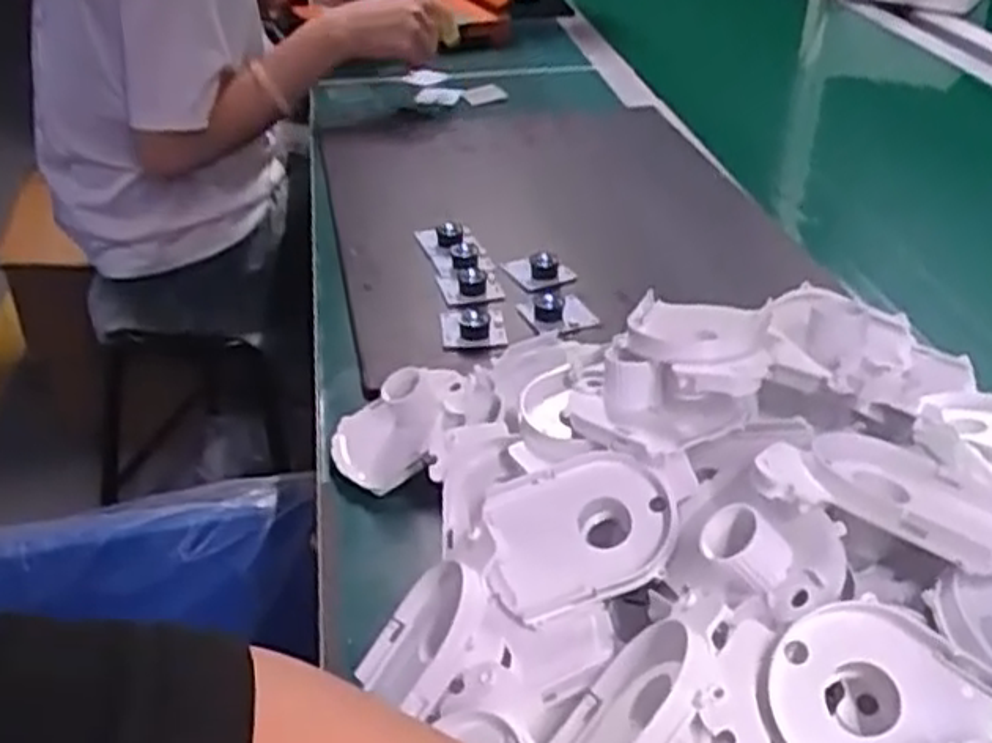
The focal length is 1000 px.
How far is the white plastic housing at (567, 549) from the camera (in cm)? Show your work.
Opposite edges: (484, 569), (675, 504)
Actual size ≈ 9.0 cm
Apparent size = √((675 - 484)² + (569 - 504)²) = 202 px
Distance from the camera = focal length · actual size / apparent size = 1000 · 9.0 / 202 = 44.6 cm
